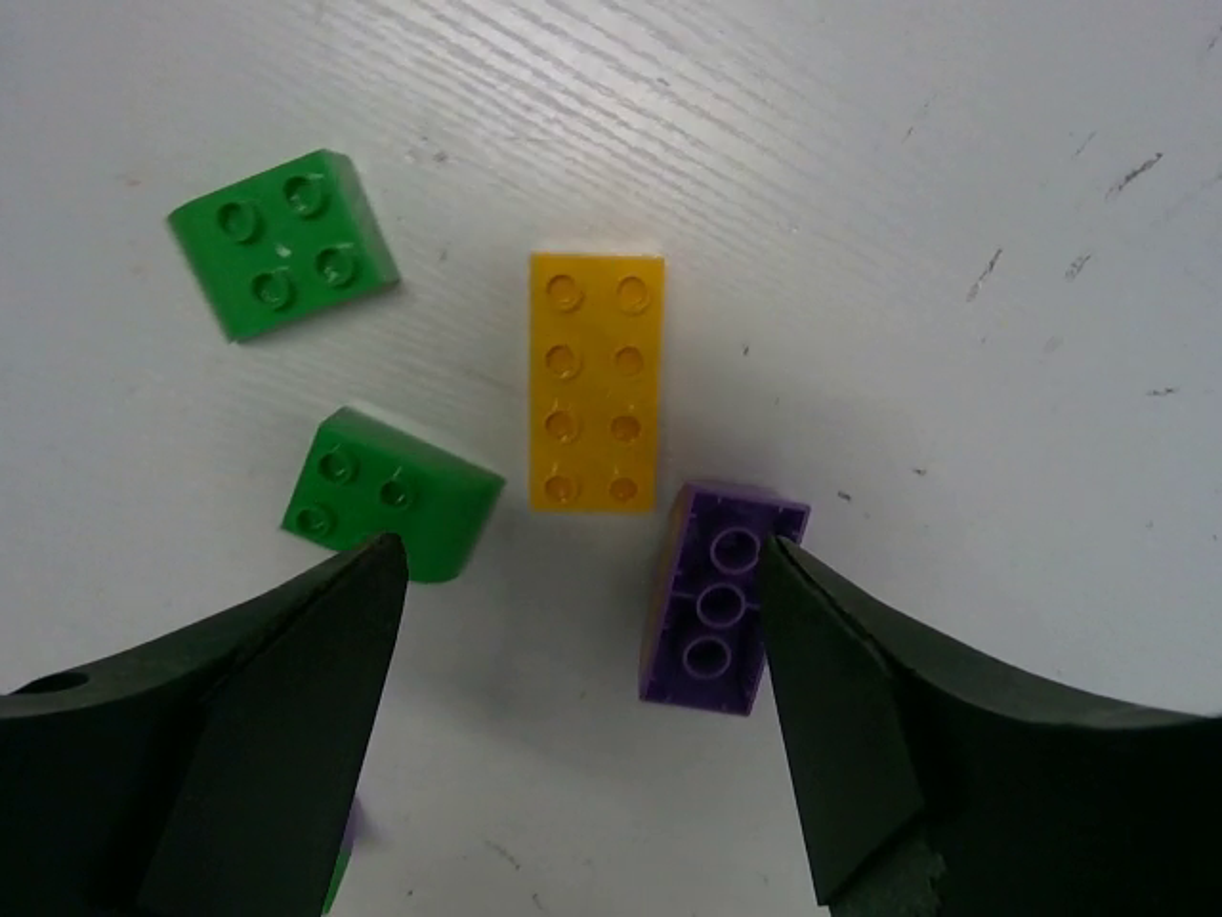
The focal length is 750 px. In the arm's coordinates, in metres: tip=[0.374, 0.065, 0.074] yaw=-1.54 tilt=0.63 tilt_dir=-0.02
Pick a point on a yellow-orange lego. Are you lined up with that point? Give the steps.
Yellow-orange lego: pixel (596, 304)
Spot straight below the gripper: (580, 494)
Gap right in the picture ≈ 0.004 m
Gap up in the picture ≈ 0.047 m
Picture right, in the arm's axes = (cos(yaw), sin(yaw)) = (cos(-1.54), sin(-1.54)) = (0.031, -1.000)
Picture up, in the arm's axes = (-sin(yaw), cos(yaw)) = (1.000, 0.031)
Move = gap right × picture right + gap up × picture up = 0.004 × (0.031, -1.000) + 0.047 × (1.000, 0.031) = (0.047, -0.003) m
New position = tip + move = (0.374, 0.065) + (0.047, -0.003) = (0.421, 0.062) m
Length of the move = √(0.047² + (-0.003)²) = 0.047 m
Lined up (within 0.02 m)? 0.047 ≥ 0.02, so no
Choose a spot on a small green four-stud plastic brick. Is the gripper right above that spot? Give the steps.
Small green four-stud plastic brick: pixel (371, 478)
Spot straight below the gripper: (580, 494)
Gap right in the picture ≈ -0.052 m
Gap up in the picture ≈ 0.004 m
Picture right, in the arm's axes = (cos(yaw), sin(yaw)) = (cos(-1.54), sin(-1.54)) = (0.031, -1.000)
Picture up, in the arm's axes = (-sin(yaw), cos(yaw)) = (1.000, 0.031)
Move = gap right × picture right + gap up × picture up = -0.052 × (0.031, -1.000) + 0.004 × (1.000, 0.031) = (0.002, 0.052) m
New position = tip + move = (0.374, 0.065) + (0.002, 0.052) = (0.376, 0.117) m
Length of the move = √(0.002² + 0.052²) = 0.052 m
Lined up (within 0.02 m)? 0.052 ≥ 0.02, so no
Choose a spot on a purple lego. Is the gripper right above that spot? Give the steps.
Purple lego: pixel (701, 648)
Spot straight below the gripper: (580, 494)
Gap right in the picture ≈ 0.034 m
Gap up in the picture ≈ -0.044 m
Picture right, in the arm's axes = (cos(yaw), sin(yaw)) = (cos(-1.54), sin(-1.54)) = (0.031, -1.000)
Picture up, in the arm's axes = (-sin(yaw), cos(yaw)) = (1.000, 0.031)
Move = gap right × picture right + gap up × picture up = 0.034 × (0.031, -1.000) + (-0.044) × (1.000, 0.031) = (-0.043, -0.035) m
New position = tip + move = (0.374, 0.065) + (-0.043, -0.035) = (0.331, 0.030) m
Length of the move = √((-0.043)² + (-0.035)²) = 0.055 m
Lined up (within 0.02 m)? 0.055 ≥ 0.02, so no
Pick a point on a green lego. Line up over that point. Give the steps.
Green lego: pixel (281, 247)
Spot straight below the gripper: (580, 494)
Gap right in the picture ≈ -0.068 m
Gap up in the picture ≈ 0.059 m
Picture right, in the arm's axes = (cos(yaw), sin(yaw)) = (cos(-1.54), sin(-1.54)) = (0.031, -1.000)
Picture up, in the arm's axes = (-sin(yaw), cos(yaw)) = (1.000, 0.031)
Move = gap right × picture right + gap up × picture up = -0.068 × (0.031, -1.000) + 0.059 × (1.000, 0.031) = (0.057, 0.070) m
New position = tip + move = (0.374, 0.065) + (0.057, 0.070) = (0.431, 0.135) m
Length of the move = √(0.057² + 0.070²) = 0.090 m
Lined up before the move (within 0.02 m)? 0.090 ≥ 0.02, so no
